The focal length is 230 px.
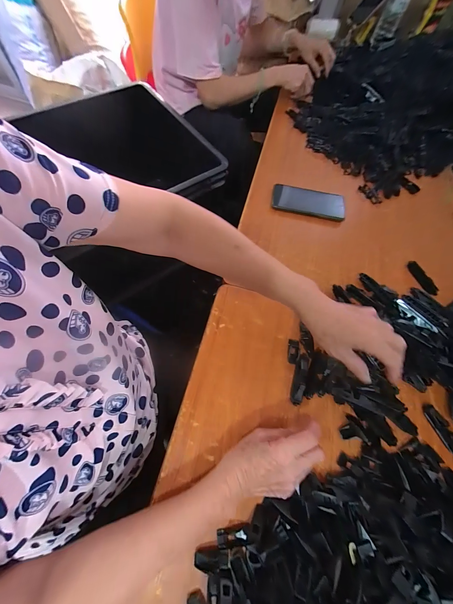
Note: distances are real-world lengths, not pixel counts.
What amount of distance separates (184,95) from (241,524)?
1099 mm

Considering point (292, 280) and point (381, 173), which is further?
point (381, 173)

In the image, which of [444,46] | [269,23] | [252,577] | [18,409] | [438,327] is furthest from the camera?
[269,23]

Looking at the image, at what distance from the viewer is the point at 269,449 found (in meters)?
0.284

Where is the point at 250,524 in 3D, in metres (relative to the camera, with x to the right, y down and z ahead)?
(0.031, 0.289, 0.302)

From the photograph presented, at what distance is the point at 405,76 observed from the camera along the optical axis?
2.162 ft

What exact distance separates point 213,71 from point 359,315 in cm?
75.7

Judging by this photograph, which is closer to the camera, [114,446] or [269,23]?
[114,446]

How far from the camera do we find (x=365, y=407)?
1.137 ft

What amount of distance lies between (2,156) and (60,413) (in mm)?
223

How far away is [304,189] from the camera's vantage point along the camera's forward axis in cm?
57.3

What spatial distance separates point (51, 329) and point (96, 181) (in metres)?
0.144

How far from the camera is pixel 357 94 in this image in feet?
2.310

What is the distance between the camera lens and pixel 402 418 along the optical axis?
0.370 metres

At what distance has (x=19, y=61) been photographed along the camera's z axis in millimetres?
1308

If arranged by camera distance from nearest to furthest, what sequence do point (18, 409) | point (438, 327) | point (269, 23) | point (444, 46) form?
point (18, 409) → point (438, 327) → point (444, 46) → point (269, 23)

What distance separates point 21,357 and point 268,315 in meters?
0.337

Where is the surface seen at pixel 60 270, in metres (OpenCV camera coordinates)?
(-0.156, -0.030, 0.218)

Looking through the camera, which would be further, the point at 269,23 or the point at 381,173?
the point at 269,23

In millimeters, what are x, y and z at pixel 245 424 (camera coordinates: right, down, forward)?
(29, 187, 354)

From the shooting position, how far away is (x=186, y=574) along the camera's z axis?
0.284m

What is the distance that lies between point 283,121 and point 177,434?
858mm

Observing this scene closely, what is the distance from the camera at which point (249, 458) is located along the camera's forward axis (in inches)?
11.21
